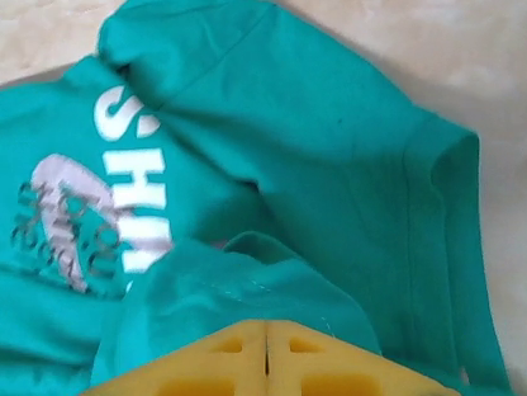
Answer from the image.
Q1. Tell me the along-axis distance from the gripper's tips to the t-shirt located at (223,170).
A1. approx. 14.0 cm

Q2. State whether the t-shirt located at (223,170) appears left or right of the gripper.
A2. left

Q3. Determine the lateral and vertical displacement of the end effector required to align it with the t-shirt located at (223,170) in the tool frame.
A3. left by 1.8 cm and down by 3.5 cm

